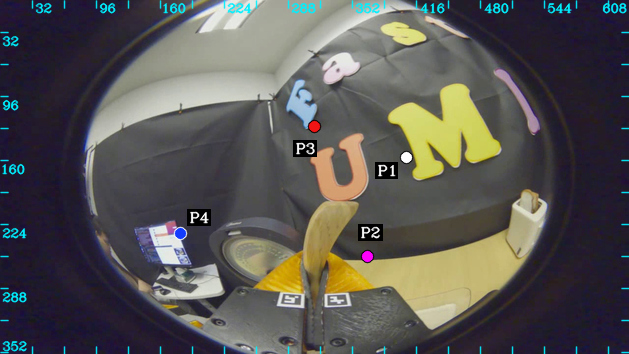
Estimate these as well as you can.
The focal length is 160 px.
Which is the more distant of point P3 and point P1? Point P3
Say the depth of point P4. Approximately 32.9 in
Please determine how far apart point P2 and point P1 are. Approximately 22.1 in
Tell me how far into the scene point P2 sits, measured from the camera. Approximately 28.4 in
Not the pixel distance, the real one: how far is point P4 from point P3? Approximately 49.0 in
